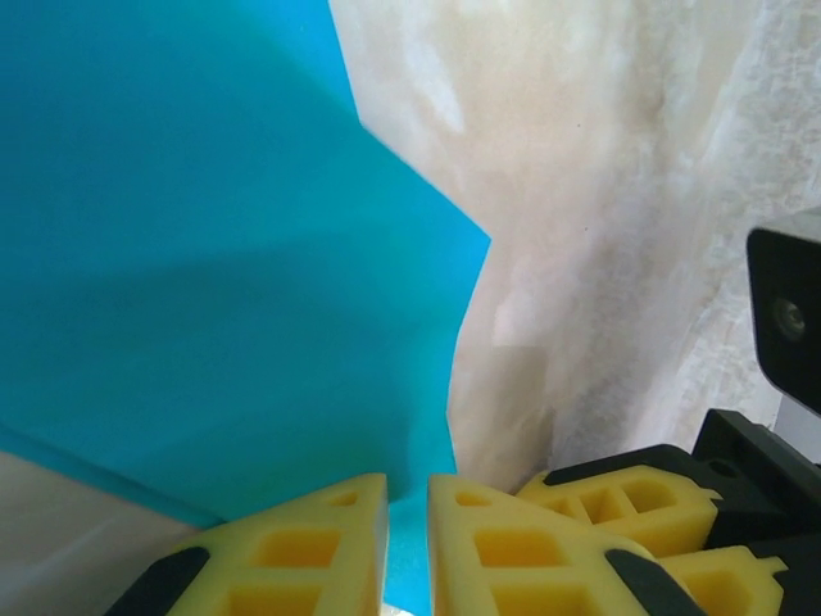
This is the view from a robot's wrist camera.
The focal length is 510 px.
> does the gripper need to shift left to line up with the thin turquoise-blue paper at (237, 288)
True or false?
true
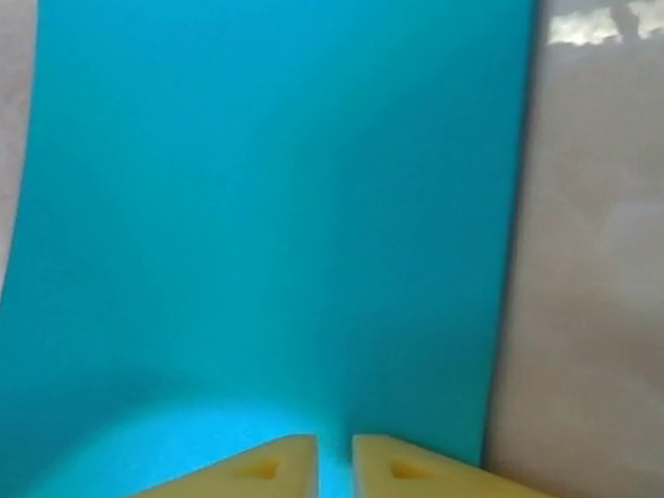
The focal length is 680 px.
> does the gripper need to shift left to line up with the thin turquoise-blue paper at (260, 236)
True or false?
true
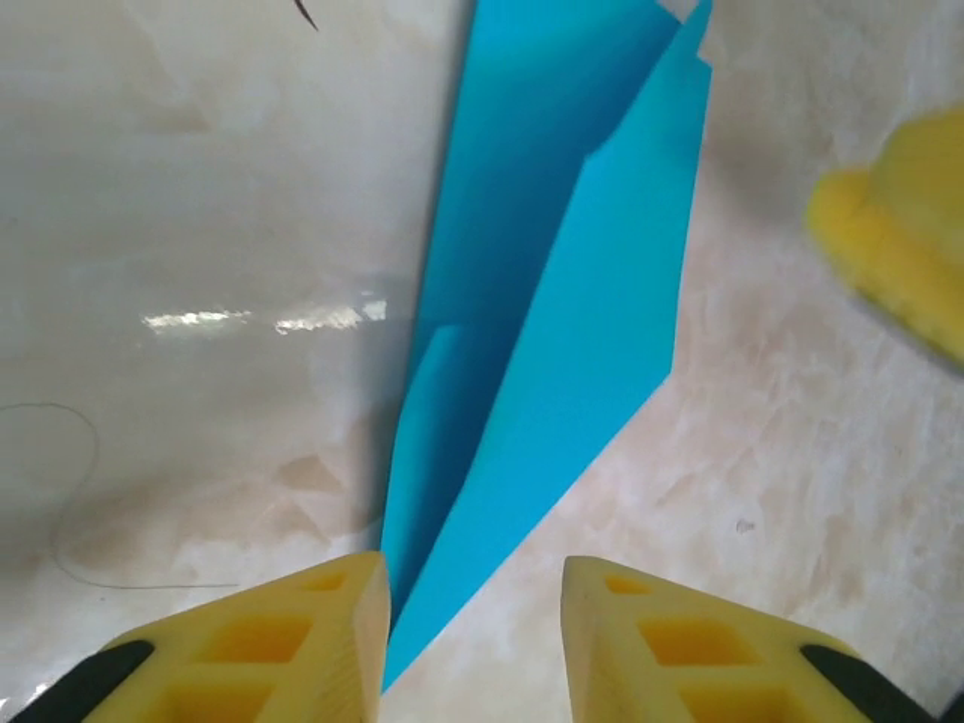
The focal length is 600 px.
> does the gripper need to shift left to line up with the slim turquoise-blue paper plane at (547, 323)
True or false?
false
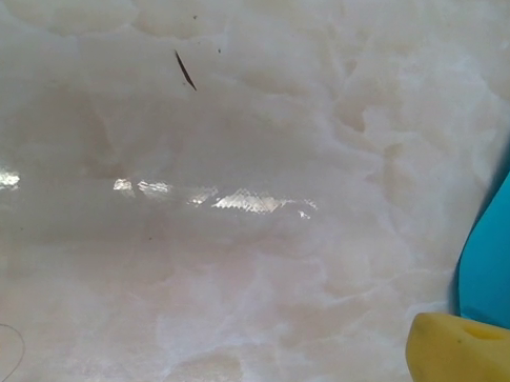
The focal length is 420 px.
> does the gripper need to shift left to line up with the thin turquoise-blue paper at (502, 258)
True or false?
false
